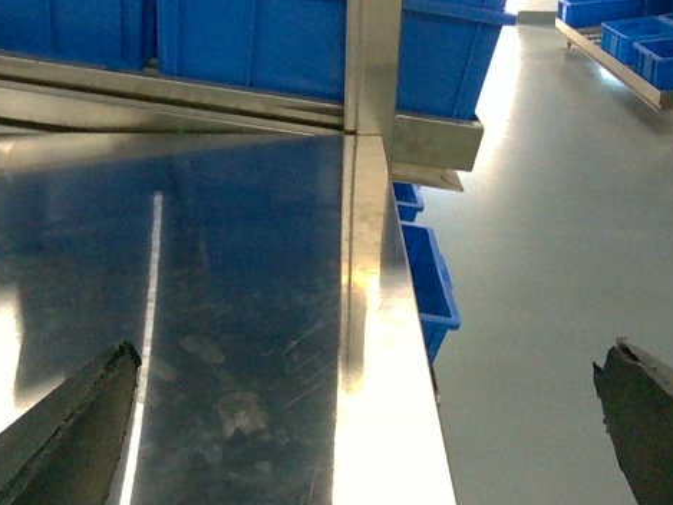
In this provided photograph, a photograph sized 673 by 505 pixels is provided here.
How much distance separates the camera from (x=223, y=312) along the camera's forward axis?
1.437ft

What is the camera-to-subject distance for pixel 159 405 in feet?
1.176

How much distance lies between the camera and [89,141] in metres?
0.715

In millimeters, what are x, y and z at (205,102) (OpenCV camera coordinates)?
(-180, -206, 769)

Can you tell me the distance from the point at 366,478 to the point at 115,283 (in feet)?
0.869

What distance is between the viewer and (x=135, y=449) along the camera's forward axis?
330mm

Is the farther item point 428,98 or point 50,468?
point 428,98

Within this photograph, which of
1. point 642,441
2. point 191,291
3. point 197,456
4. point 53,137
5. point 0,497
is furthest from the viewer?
point 53,137

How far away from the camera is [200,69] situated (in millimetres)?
781

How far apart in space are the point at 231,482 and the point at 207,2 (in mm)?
627

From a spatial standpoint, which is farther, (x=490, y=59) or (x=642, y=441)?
(x=490, y=59)

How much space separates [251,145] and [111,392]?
64.4cm

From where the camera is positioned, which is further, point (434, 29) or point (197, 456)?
point (434, 29)

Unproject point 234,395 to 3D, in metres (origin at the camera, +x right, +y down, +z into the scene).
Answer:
(-0.066, 0.091, 0.367)

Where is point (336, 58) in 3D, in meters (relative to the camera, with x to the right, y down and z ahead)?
(-0.001, -0.266, 0.772)

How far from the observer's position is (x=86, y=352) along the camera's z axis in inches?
15.62

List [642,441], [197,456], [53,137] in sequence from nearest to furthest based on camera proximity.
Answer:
[642,441] < [197,456] < [53,137]

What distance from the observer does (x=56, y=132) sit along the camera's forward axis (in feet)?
2.472

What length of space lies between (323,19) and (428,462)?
1.959ft

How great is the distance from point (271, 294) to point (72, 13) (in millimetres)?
598

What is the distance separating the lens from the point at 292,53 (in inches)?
30.28

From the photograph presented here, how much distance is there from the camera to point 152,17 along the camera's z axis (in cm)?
81.7

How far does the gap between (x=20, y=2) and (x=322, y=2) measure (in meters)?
0.434
